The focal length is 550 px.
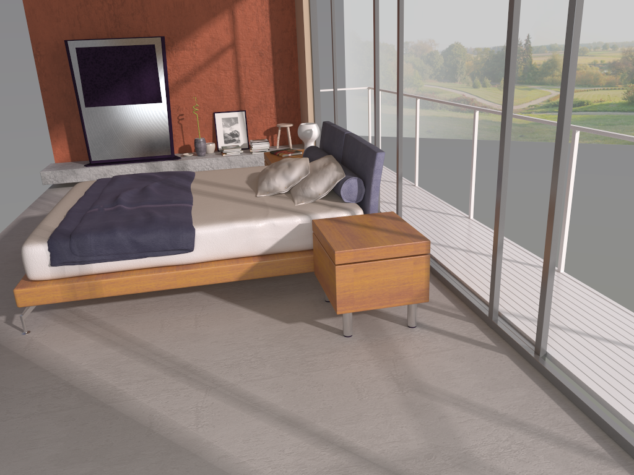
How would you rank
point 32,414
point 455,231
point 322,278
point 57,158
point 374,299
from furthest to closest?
point 57,158 > point 455,231 > point 322,278 > point 374,299 > point 32,414

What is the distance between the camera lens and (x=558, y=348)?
289 centimetres

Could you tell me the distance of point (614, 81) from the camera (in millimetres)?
20257

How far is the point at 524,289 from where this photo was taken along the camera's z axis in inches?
141

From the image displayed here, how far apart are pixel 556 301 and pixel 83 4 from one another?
674 cm

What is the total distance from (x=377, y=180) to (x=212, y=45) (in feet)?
15.6

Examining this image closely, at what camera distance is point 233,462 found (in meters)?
2.30

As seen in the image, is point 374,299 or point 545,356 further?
point 374,299

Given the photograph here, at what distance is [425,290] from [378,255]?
382 mm

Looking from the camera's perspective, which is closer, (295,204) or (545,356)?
(545,356)

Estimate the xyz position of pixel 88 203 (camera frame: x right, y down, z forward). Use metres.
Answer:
(-1.74, -0.26, 4.18)

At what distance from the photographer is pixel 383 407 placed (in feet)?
8.56

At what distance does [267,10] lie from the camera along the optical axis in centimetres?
757

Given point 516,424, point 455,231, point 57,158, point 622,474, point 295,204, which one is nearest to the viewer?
point 622,474

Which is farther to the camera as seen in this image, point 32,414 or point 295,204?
point 295,204

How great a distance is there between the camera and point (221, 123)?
788 centimetres

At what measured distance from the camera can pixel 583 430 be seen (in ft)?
7.86

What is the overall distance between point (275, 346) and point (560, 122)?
6.25ft

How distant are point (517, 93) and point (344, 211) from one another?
2055 cm

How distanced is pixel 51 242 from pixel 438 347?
2.42 metres

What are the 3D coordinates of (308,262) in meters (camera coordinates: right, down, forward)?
(-0.06, 0.17, 3.72)

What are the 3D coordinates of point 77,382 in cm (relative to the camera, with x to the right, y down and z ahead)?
(-127, 77, 292)

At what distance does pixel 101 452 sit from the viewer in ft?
7.85
